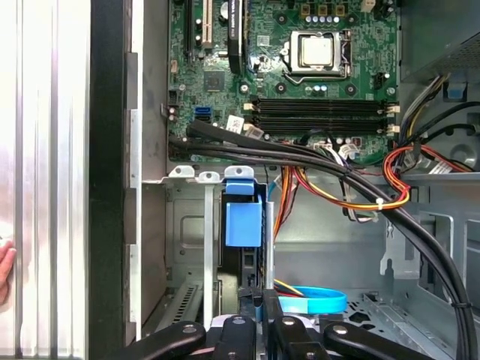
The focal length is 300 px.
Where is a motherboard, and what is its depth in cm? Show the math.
Position in the image: (272, 70)
Opposite edges: (169, 82), (396, 82)
Size in the image = 396 - 169 = 227 px
True size ≈ 24.5 cm
Distance from the camera = focal length · true size / size in the image = 300 · 24.5 / 227 = 32.4 cm
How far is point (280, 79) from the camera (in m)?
0.317
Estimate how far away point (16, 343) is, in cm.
33.8
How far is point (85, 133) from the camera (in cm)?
33.4
